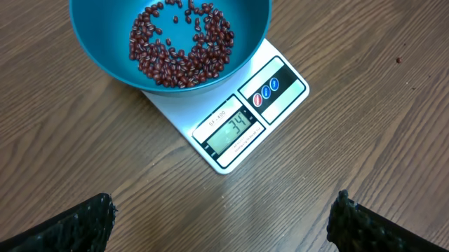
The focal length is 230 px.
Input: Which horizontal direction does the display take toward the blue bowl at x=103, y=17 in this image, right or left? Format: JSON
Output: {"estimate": "left"}
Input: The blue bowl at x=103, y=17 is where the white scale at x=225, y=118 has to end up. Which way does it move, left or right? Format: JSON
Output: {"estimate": "left"}
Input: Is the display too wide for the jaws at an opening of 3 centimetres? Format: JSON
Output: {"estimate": false}
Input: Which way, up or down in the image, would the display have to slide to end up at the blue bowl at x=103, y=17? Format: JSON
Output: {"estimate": "up"}
